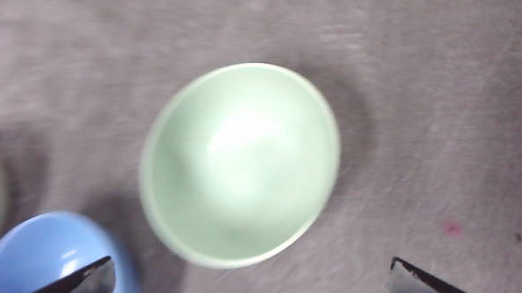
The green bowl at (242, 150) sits nineteen centimetres from the gripper's fingertips.
